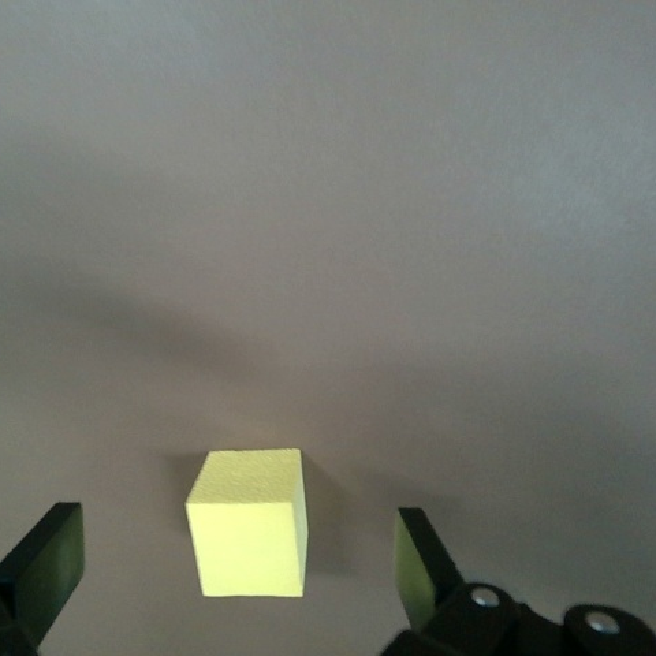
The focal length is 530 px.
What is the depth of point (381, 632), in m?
0.372
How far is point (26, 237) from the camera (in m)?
0.320
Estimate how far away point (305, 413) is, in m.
0.331
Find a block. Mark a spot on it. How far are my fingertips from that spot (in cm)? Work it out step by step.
Where the fingertips would meet: pixel (240, 534), depth ≈ 16.4 cm
Block: pixel (246, 502), depth ≈ 28.5 cm
Forward = object depth − fingertip depth = 28.5 − 16.4 = 12.1 cm
Right of the fingertips ≈ -0.4 cm
Down from the fingertips ≈ 2.8 cm
Total distance = √(forward² + right² + down²) = √(12.1² + (-0.4)² + 2.8²) = 12.4 cm
